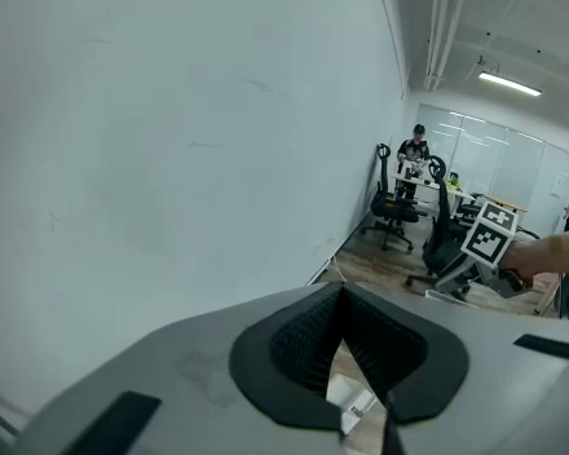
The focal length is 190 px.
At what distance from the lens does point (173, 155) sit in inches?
14.65

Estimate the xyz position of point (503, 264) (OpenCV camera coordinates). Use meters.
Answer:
(0.319, 0.078, 0.183)

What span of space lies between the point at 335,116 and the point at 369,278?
1.34m

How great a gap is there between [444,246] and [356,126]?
1.05 m

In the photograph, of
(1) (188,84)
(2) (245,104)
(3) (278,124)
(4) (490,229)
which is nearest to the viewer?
(4) (490,229)

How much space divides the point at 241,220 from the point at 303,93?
0.48m

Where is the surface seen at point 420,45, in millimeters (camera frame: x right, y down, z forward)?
(2248, -3193, 1935)

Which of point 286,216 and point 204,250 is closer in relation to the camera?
point 204,250

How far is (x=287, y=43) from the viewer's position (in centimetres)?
42.7

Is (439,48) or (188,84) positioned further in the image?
(439,48)

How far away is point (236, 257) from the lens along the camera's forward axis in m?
0.66

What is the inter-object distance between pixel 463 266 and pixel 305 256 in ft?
3.08

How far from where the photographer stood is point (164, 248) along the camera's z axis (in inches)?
17.31

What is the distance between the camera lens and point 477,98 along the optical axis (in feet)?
7.12

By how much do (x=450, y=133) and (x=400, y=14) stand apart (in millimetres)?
3224

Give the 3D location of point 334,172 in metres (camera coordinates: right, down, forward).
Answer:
(0.285, -0.320, 1.084)

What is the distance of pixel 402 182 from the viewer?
90.85 inches

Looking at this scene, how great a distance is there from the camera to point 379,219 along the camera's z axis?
8.500 ft

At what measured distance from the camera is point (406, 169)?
2.19 meters

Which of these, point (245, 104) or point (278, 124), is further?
point (278, 124)

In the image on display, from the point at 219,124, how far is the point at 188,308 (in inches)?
19.42

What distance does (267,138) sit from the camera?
55.8 centimetres

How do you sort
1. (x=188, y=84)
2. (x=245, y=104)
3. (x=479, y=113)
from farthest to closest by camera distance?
(x=479, y=113), (x=245, y=104), (x=188, y=84)
